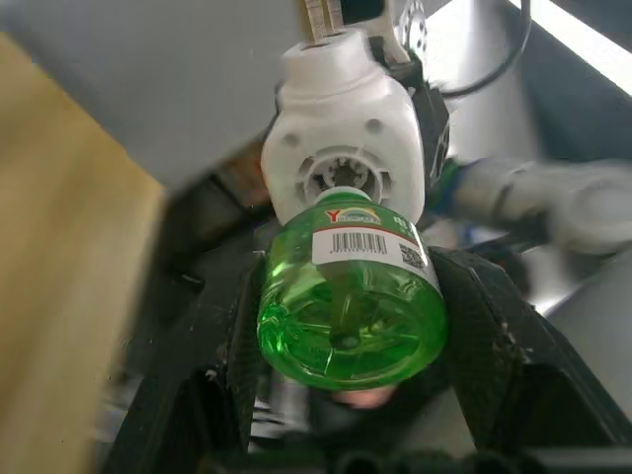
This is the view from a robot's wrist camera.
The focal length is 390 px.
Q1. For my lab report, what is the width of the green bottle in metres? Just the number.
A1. 0.037

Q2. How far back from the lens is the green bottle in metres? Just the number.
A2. 0.080

